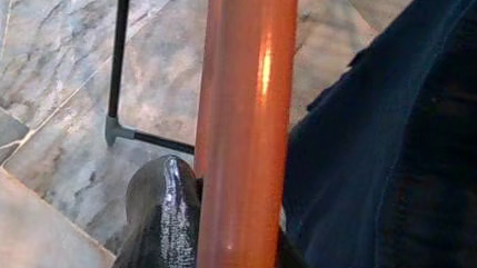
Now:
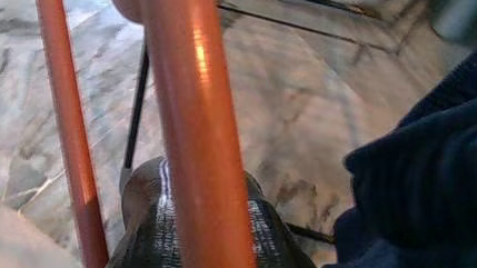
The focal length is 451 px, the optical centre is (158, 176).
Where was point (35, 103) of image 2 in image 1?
[12, 45]
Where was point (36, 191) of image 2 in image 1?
[18, 144]
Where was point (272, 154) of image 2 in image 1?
hidden
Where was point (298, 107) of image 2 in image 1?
[300, 38]
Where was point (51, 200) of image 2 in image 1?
[35, 153]
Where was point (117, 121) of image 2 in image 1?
[102, 62]
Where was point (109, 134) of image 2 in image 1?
[94, 76]
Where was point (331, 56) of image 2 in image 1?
out of view
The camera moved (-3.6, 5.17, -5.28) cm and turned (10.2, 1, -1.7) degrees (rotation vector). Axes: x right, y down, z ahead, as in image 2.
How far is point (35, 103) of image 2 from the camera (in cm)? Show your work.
Match in image 1: (12, 45)
Lens distortion: small
Without the rotation = (12, 45) rotated by (-10.2, -1, 1.7) degrees = (11, 124)
Parallax in x = 11 - 35 = -24 px
Pixels from centre = 11 - 158 = -147 px
Depth = (focal length · move right - pixels from centre · move ahead) / parallax = (451 · (-3.6) - (-147) · (-5.28)) / (-24) = (-1623.6 - 776.16) / (-24) = -2399.76 / (-24) = 100.0 cm
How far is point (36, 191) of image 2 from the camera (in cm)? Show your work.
Match in image 1: (18, 144)
Lens distortion: small
Without the rotation = (18, 144) rotated by (-10.2, -1, 1.7) degrees = (9, 220)
Parallax in y = 220 - 191 = 29 px
Pixels from centre = 220 - 176 = 44 px
Depth = (focal length · move down - pixels from centre · move ahead) / parallax = (451 · 5.17 - 44 · (-5.28)) / 29 = (2331.67 - (-232.32)) / 29 = 2563.99 / 29 = 88.4 cm
